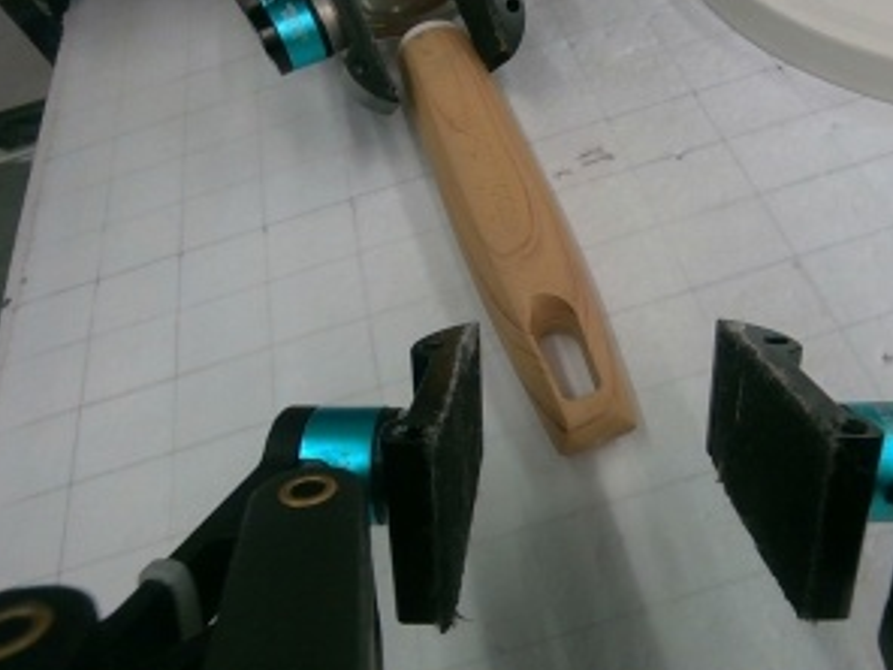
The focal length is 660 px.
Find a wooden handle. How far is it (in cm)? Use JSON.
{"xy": [505, 215], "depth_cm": 13.6}
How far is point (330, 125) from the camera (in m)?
0.189
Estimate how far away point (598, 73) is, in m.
0.180
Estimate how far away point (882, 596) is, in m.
0.104
